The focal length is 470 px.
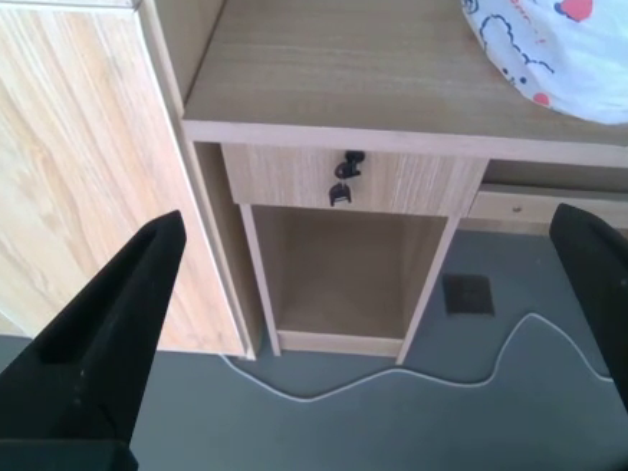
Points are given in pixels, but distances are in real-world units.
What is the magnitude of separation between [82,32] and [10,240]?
399 mm

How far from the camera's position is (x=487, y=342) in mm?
1049

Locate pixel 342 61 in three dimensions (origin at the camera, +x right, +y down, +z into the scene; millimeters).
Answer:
(32, -192, 529)

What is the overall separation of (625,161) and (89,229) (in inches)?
24.97

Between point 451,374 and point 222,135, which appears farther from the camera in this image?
point 451,374

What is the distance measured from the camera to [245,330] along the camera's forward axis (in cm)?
88.4

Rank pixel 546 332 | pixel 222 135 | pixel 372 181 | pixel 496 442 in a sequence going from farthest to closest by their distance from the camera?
pixel 546 332
pixel 496 442
pixel 372 181
pixel 222 135

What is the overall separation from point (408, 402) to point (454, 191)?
1.945ft

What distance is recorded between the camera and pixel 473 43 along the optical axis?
1.799 ft

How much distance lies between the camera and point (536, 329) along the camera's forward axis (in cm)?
106.5

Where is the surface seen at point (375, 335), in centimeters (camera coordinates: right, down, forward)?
(12.1, 19.7, 93.0)

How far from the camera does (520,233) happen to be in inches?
48.22

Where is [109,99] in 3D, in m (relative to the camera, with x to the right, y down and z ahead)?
(-0.197, -0.131, 0.465)

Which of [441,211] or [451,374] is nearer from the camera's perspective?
[441,211]

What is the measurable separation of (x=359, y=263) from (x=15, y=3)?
0.75 m

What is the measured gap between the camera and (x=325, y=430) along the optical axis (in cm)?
94.6

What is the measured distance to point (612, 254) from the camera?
4.13 inches

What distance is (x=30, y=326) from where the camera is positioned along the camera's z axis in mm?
921

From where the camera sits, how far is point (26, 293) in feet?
2.66

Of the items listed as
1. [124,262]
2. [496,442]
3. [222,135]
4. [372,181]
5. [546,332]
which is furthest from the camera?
[546,332]

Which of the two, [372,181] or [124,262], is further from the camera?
[372,181]

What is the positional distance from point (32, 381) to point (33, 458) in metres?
0.02

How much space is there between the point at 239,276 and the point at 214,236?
145mm
